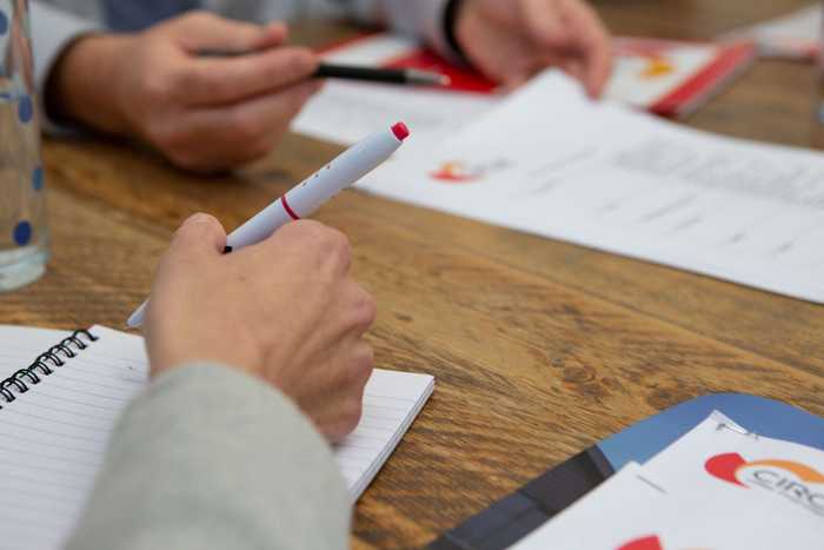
Q1. Is the white marker pen at pixel [312, 193] in front of the spot at pixel [174, 391], as seen from the camera?
A1. No

Q2. which is nearer, the spot at pixel [288, 329] or the spot at pixel [517, 344]
Tell me briefly.
A2. The spot at pixel [288, 329], I think.

Q3. Tell me the distance between the camera and the spot at pixel [710, 385]. Answer in a sentence.
A3. I'd say 54.7 centimeters.

Q4. What's the 3D distance the spot at pixel [710, 385] to the white marker pen at pixel [312, 193]? Tell me briefly.
A4. Just about 17.1 centimeters.

